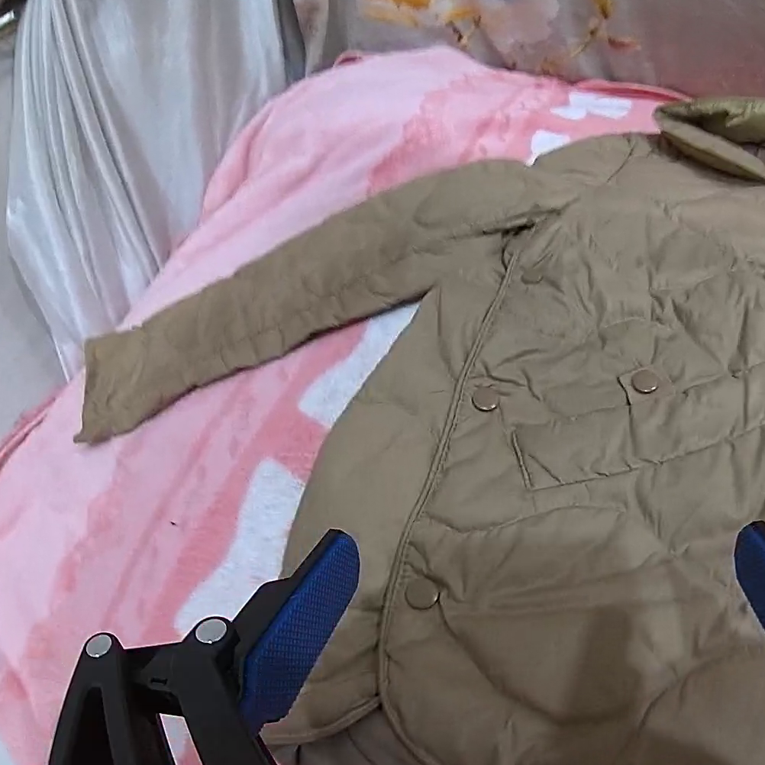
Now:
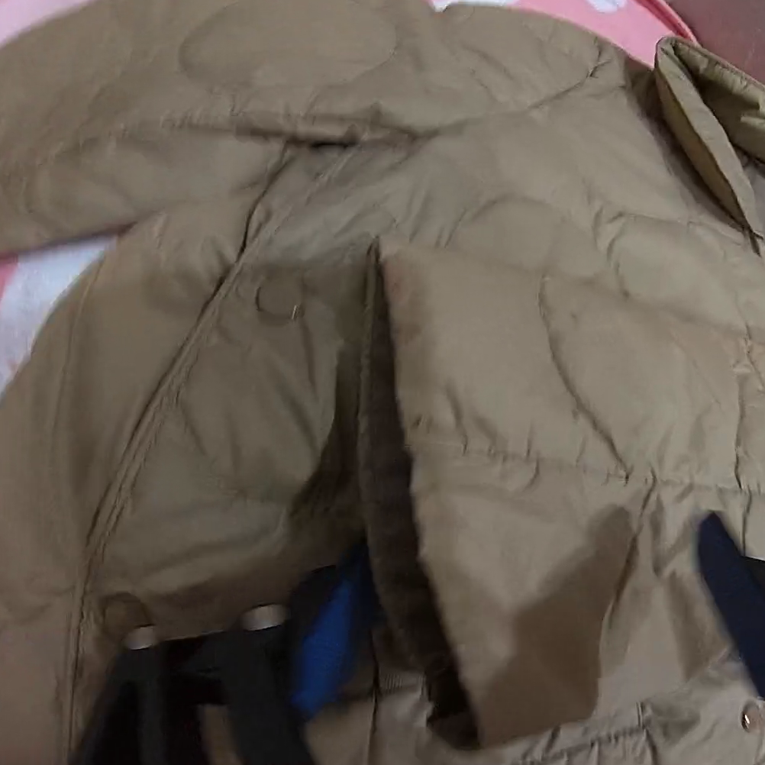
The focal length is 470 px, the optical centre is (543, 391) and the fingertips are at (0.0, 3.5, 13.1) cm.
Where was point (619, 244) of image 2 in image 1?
[684, 214]
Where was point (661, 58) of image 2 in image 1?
[661, 123]
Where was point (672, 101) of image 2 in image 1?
[680, 142]
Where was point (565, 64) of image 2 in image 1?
[614, 155]
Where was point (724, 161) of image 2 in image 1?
[731, 154]
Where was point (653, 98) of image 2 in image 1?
[673, 147]
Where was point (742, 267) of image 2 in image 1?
out of view
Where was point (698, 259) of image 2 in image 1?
[739, 206]
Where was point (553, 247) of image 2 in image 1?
[648, 226]
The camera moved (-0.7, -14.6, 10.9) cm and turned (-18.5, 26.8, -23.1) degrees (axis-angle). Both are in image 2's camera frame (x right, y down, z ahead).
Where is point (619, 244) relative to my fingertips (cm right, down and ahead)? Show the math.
Same point in image 1: (684, 214)
Lens distortion: large, but it has little effect on this depth
Corrected for the turn = (684, 214) rotated by (18.5, -26.8, 23.1) degrees = (566, 69)
Parallax in y = 69 - 244 = -175 px
Pixels from centre = 69 - 391 = -322 px
Depth = (focal length * move down - pixels from centre * move ahead) / parallax = (470 * (-14.6) - (-322) * 10.9) / (-175) = (-6862 - (-3509.8)) / (-175) = -3352.2 / (-175) = 19.2 cm
Right of the camera ≈ 3.2 cm
Down from the camera ≈ -6.2 cm
From the fingertips = (right, down, depth) - fingertips = (3.2, -6.2, 19.2) - (0.0, 3.5, 13.1) = (3.2, -9.7, 6.1) cm
Would the fingertips close on that exact spot? no
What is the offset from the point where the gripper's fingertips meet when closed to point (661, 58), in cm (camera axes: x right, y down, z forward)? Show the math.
Same point in image 1: (661, 123)
Lens distortion: too large to triangulate
Depth ≈ 21.9 cm
Right of the camera ≈ 6.9 cm
Down from the camera ≈ -19.6 cm
From the fingertips = (right, down, depth) - fingertips = (6.9, -19.6, 21.9) - (0.0, 3.5, 13.1) = (6.9, -23.1, 8.8) cm
Would the fingertips close on that exact spot? no
